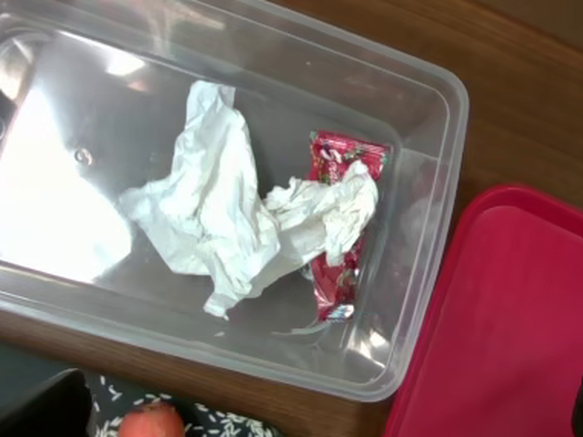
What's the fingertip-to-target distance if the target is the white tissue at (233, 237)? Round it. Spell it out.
twenty-two centimetres
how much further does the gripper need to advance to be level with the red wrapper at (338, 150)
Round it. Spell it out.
twenty-six centimetres
